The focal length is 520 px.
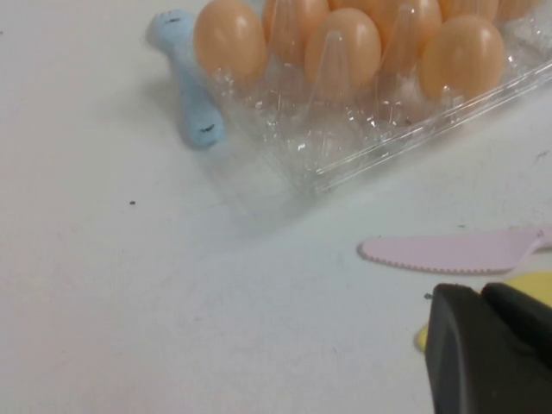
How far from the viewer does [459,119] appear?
0.314 m

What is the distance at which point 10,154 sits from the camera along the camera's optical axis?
0.344 meters

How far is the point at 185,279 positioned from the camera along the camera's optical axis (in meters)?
0.271

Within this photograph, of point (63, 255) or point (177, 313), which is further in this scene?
point (63, 255)

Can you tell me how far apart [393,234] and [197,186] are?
117mm

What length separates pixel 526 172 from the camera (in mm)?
299

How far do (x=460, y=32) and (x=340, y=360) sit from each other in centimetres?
18.4

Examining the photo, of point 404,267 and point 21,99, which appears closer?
point 404,267

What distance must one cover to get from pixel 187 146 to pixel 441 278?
0.175 metres

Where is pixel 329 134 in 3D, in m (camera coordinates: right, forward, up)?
(0.030, 0.312, 0.047)

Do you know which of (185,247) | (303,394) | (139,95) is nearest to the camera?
(303,394)

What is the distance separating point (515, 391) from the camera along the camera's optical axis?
2.88 inches

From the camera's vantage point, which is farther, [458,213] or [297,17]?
[297,17]

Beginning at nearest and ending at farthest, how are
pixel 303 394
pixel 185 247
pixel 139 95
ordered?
pixel 303 394 < pixel 185 247 < pixel 139 95

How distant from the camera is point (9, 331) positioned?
25.9 centimetres

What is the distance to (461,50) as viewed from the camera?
282mm

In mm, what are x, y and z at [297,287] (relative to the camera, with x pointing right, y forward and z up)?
(10, 262, -38)

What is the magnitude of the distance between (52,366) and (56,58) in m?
0.264

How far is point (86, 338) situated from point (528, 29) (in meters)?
0.337

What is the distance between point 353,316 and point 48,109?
26.3 centimetres

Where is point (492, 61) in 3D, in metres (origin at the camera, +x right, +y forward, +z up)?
(0.115, 0.285, 0.081)

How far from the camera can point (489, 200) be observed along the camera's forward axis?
0.288 meters

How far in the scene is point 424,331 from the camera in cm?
24.1
